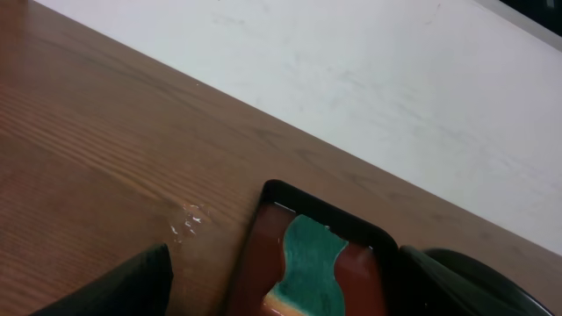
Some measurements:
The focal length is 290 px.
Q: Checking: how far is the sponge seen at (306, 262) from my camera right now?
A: 30.5 centimetres.
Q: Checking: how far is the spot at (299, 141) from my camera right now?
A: 56.7 centimetres.
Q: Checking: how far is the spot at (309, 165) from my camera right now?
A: 51.2 centimetres.
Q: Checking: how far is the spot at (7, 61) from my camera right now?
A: 38.2 centimetres.
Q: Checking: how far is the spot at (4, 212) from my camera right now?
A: 23.2 centimetres.
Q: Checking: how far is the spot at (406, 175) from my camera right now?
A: 65.6 centimetres.
